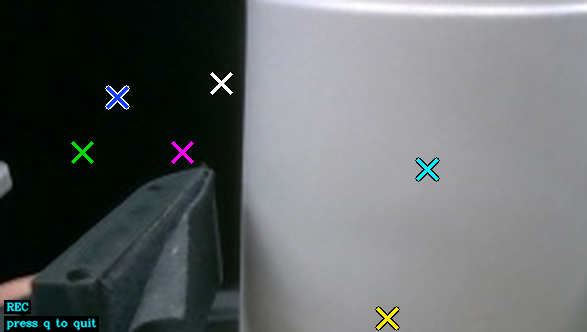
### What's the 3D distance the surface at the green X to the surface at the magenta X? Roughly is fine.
Around 0.2 metres.

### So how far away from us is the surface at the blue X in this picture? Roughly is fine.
Around 1.2 metres.

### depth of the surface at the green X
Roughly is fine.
Around 1.2 metres.

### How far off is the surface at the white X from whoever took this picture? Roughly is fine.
Around 1.4 metres.

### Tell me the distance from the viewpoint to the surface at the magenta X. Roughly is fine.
Around 1.4 metres.

